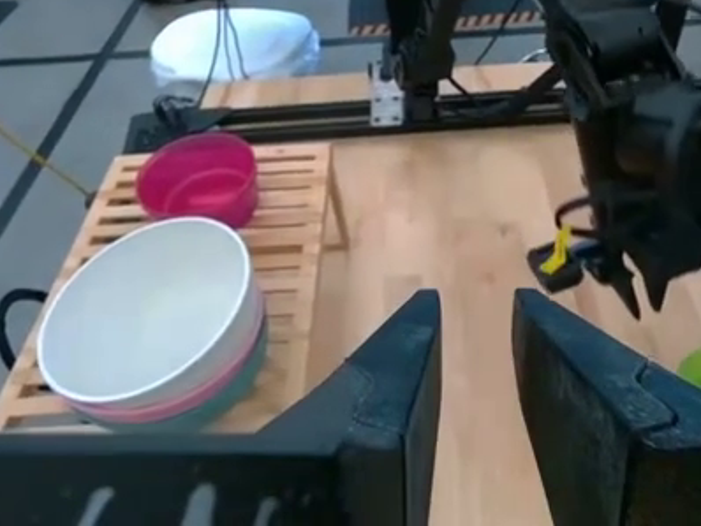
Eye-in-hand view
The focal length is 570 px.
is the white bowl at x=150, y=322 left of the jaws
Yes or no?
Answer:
Yes
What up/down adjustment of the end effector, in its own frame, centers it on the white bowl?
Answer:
Down by 6.8 inches
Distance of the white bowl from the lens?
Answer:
Approximately 17.4 inches
